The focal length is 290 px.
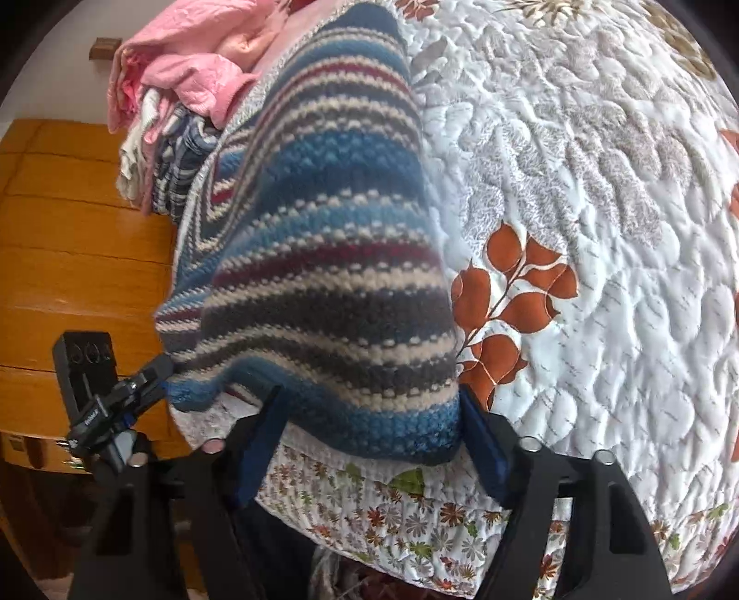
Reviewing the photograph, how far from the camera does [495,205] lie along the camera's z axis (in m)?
0.115

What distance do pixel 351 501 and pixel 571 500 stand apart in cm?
13.0

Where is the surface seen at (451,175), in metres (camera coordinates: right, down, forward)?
(0.043, -0.072, 0.131)

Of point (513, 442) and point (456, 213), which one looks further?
point (456, 213)

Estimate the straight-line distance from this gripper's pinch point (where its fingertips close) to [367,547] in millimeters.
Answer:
115

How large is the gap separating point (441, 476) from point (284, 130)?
0.569 feet

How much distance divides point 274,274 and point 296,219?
0.082ft

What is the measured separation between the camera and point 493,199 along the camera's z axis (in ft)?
0.380

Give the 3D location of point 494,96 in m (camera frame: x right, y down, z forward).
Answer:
(0.070, -0.122, 0.112)

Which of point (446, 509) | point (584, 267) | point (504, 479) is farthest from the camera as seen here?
point (446, 509)

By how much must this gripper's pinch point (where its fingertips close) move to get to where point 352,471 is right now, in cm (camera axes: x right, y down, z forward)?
(-1.2, 6.2, 2.8)

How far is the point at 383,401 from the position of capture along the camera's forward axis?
0.298 feet

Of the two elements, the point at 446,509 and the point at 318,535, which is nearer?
the point at 446,509

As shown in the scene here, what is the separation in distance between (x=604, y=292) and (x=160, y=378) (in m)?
0.274

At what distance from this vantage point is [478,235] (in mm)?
121

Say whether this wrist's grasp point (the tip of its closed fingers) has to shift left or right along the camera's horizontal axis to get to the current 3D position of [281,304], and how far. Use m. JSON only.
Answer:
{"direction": "left", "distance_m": 0.037}

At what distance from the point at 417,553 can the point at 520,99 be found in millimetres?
251

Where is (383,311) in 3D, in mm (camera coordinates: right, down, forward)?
(4, -1, 88)

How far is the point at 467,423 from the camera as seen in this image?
94mm

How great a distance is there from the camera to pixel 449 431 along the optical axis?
94 mm

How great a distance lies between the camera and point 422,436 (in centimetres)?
9.0

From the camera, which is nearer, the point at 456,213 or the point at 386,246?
the point at 386,246

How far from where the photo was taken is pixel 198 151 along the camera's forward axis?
53.7cm

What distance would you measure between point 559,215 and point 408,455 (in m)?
0.113

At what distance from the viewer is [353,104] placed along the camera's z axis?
3.52 inches

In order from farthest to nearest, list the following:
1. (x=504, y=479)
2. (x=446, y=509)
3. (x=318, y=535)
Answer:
1. (x=318, y=535)
2. (x=446, y=509)
3. (x=504, y=479)

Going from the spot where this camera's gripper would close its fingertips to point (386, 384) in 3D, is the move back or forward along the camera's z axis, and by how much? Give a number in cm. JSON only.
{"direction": "back", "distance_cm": 3.9}
